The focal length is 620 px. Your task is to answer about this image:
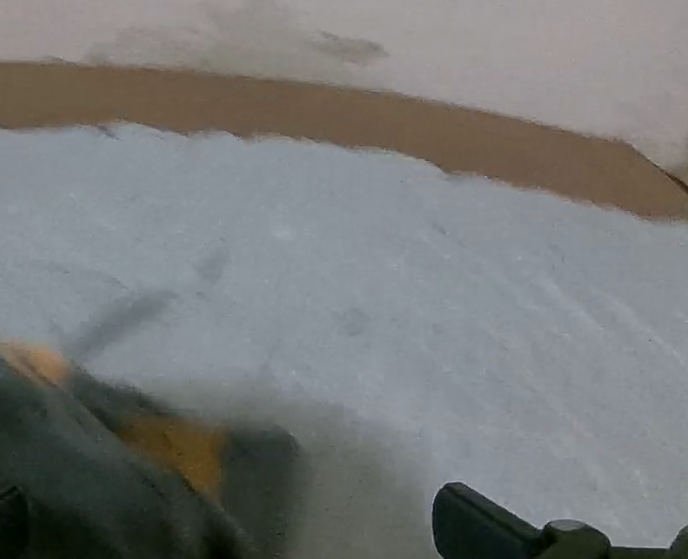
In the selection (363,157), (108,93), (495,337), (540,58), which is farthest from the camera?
(540,58)

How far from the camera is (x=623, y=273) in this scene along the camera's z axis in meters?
0.43

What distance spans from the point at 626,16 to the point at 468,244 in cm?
112.5

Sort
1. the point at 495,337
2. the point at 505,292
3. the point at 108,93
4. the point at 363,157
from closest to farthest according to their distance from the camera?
the point at 495,337 < the point at 505,292 < the point at 363,157 < the point at 108,93

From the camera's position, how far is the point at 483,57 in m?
1.30

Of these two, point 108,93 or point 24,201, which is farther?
point 108,93

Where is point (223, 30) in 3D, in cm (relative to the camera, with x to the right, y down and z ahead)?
(-25.4, -57.1, 133.3)

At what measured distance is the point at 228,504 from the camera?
18.6 cm

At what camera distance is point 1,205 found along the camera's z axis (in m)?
0.41

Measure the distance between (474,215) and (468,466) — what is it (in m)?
0.26

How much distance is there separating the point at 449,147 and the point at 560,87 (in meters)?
0.54

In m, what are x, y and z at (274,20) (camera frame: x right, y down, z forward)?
(-0.135, -0.580, 1.315)

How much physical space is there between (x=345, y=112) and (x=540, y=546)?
3.431ft

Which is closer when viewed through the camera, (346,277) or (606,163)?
(346,277)

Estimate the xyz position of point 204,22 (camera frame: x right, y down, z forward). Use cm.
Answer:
(-29.8, -59.5, 132.9)

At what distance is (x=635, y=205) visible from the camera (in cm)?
83.1

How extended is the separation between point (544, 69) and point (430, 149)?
0.56m

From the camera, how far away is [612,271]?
1.387 ft

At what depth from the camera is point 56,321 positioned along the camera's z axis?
0.29 meters

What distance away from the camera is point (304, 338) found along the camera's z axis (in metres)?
0.30

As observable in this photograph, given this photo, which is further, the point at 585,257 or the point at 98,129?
the point at 98,129

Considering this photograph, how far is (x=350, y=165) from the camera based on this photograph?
0.53 metres

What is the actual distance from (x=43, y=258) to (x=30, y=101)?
78.8 centimetres
